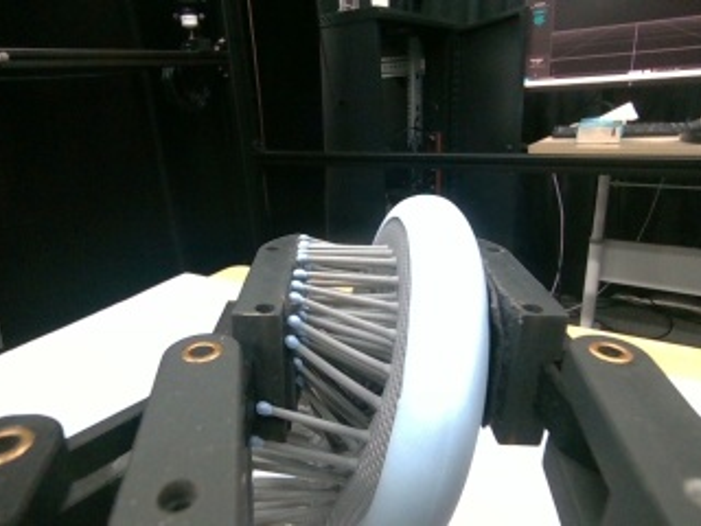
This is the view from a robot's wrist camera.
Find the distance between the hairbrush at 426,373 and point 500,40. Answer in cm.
174.2 cm.
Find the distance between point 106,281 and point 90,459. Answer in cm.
142.6 cm.
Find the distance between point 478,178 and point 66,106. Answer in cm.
136.8 cm.
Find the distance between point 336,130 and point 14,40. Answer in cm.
92.7 cm.
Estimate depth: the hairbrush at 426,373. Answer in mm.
73 mm.
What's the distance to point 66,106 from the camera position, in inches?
45.2 in.
